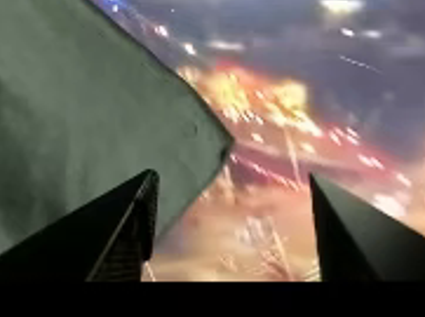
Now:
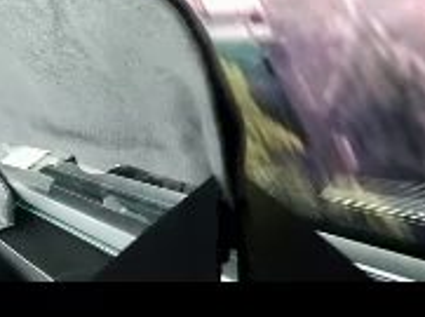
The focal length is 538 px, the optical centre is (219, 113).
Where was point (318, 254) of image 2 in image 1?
on the gripper
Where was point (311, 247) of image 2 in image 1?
on the gripper
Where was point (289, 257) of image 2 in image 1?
on the gripper
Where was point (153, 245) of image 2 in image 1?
on the gripper
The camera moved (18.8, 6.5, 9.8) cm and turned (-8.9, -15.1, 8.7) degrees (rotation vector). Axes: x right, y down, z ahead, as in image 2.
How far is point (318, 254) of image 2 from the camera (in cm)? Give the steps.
Match in image 1: it moves with the camera, so can't triangulate
Depth ≈ 13.5 cm
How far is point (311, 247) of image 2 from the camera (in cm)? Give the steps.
Match in image 1: it moves with the camera, so can't triangulate
Depth ≈ 13.8 cm
